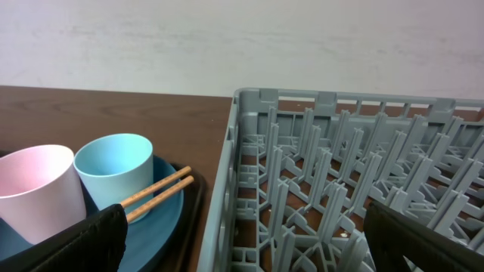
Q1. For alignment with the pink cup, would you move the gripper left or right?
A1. left

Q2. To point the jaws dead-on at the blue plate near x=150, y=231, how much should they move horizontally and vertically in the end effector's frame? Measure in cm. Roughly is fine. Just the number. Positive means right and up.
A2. (-10, -14)

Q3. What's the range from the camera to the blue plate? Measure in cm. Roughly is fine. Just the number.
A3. 27

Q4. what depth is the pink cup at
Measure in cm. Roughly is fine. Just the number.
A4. 22

